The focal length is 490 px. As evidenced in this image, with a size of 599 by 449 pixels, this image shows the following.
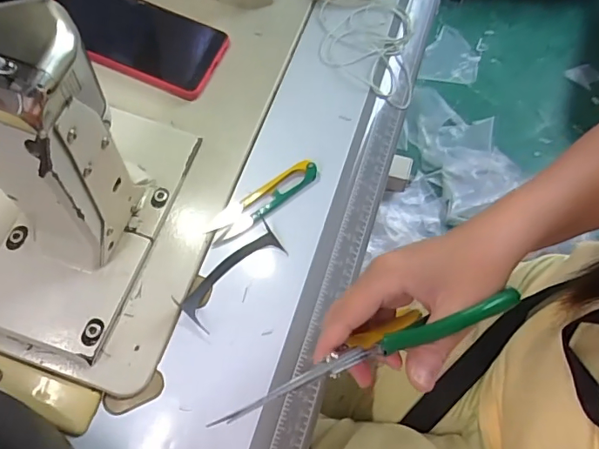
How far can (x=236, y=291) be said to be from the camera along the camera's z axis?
1.206 ft

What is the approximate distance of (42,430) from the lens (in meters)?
0.28

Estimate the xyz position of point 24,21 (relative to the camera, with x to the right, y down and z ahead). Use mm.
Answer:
(-133, -99, 231)

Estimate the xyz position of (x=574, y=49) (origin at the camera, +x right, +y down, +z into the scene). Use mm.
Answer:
(769, -492, 1425)

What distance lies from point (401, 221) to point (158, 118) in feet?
2.81

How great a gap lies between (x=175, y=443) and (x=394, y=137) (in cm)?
30.9

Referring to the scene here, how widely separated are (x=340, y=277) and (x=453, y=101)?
1.14 metres

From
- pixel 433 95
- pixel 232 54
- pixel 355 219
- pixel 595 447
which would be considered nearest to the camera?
pixel 595 447

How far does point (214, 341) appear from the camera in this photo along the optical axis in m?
0.35

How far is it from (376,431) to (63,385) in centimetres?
26.9

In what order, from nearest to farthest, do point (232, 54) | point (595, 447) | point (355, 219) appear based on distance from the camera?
point (595, 447), point (355, 219), point (232, 54)

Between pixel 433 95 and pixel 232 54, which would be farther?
pixel 433 95

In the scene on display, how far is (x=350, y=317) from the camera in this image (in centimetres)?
28.0

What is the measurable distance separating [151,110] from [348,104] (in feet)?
0.57

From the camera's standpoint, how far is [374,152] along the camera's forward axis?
433mm

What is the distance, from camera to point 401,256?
0.29 metres

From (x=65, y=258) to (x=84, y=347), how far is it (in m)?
0.07

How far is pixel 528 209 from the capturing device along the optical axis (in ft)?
1.00

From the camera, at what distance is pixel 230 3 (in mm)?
479

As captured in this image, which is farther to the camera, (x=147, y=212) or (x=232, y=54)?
(x=232, y=54)

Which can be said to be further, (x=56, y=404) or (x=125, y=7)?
(x=125, y=7)

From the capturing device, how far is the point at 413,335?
26.2cm

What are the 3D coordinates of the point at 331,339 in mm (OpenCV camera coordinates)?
(18, 65, 279)
